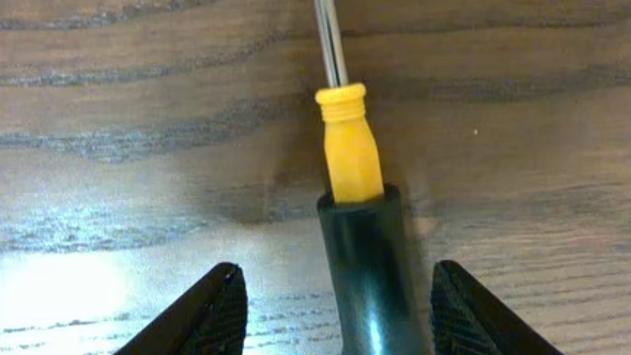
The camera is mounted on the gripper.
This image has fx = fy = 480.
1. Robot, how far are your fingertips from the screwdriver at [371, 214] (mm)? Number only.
19
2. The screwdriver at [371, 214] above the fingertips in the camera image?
yes
